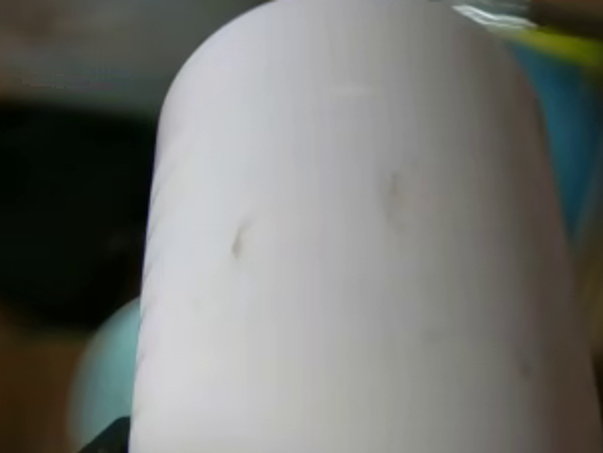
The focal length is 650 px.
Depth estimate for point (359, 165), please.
84 mm

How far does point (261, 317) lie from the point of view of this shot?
79 mm

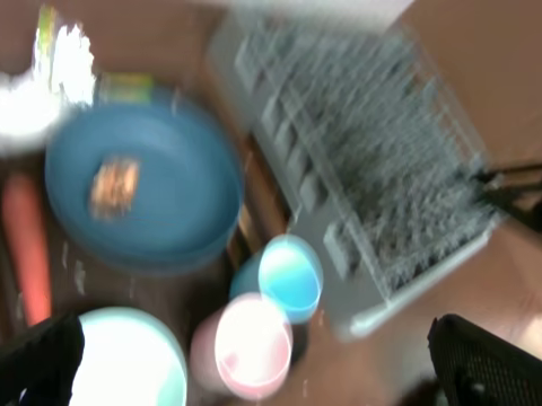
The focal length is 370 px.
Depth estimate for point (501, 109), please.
857 mm

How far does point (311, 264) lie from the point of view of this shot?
395 mm

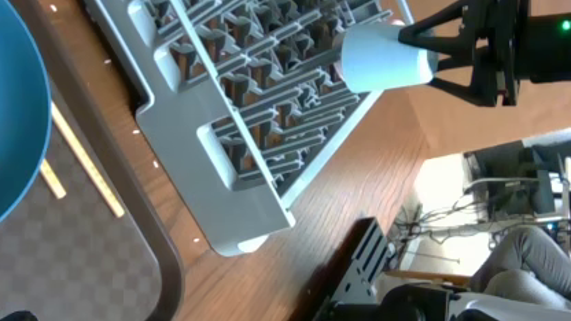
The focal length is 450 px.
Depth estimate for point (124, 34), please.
351 mm

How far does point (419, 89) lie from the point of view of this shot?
930 mm

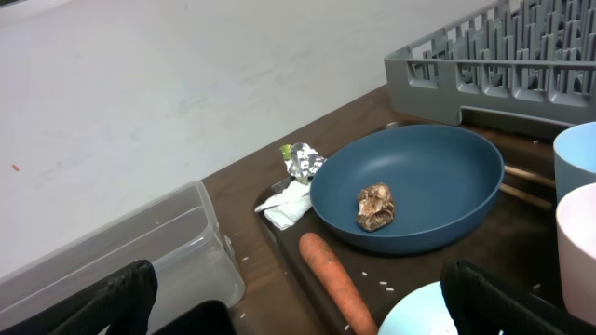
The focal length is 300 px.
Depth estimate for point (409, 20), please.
696 mm

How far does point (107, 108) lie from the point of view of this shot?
508 mm

